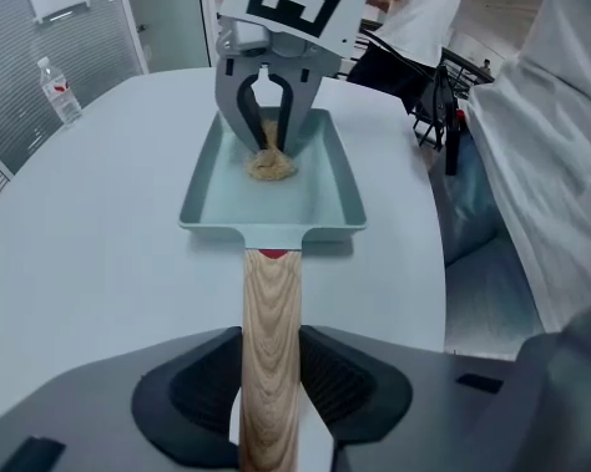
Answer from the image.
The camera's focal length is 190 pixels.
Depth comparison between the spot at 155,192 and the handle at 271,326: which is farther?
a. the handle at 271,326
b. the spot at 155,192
b. the spot at 155,192
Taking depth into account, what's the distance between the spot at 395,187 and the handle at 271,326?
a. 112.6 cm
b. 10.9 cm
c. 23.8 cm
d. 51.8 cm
c. 23.8 cm
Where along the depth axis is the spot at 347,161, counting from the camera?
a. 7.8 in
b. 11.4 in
a. 7.8 in
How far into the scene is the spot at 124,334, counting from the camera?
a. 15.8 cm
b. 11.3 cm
b. 11.3 cm
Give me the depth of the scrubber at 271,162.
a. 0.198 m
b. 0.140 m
a. 0.198 m
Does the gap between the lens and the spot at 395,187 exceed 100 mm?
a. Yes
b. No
a. Yes
